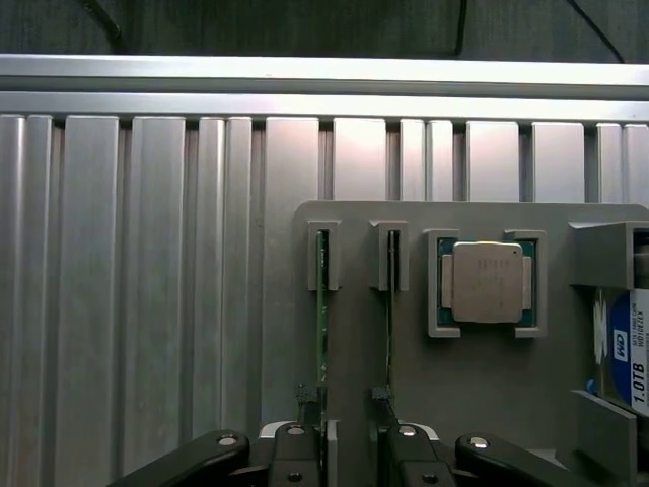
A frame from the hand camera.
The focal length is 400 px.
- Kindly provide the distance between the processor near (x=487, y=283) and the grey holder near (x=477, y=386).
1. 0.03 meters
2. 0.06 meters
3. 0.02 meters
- 2
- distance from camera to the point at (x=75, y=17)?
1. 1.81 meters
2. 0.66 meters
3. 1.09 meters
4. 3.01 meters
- 3
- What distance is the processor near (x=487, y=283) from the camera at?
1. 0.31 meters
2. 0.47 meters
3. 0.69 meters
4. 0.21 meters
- 4
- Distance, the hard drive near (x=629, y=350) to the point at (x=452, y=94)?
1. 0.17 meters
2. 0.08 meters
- 1
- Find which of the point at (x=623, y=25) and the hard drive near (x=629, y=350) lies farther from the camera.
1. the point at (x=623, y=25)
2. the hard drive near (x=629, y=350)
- 1
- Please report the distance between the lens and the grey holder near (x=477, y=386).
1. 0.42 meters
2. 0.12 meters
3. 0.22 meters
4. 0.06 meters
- 3
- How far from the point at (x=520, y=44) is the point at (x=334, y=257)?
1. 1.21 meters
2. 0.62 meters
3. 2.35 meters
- 1
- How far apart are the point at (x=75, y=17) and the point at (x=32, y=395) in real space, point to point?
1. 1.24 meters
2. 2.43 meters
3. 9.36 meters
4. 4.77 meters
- 1
